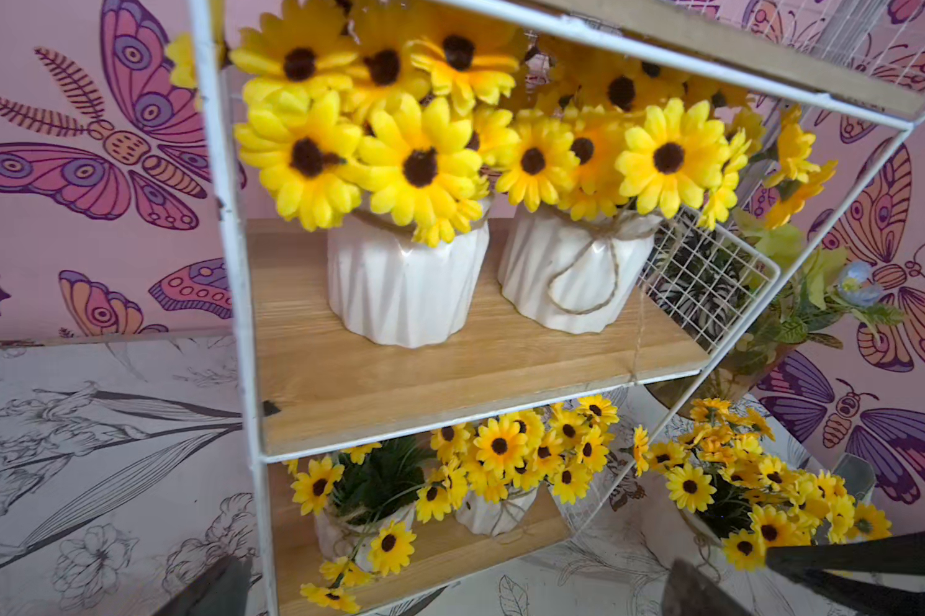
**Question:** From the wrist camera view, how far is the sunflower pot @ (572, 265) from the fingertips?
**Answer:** 19.4 centimeters, roughly.

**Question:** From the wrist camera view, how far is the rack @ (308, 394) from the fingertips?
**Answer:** 13.5 centimeters, roughly.

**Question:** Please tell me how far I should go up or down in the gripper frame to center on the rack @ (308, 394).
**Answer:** Go 2.5 centimeters down.

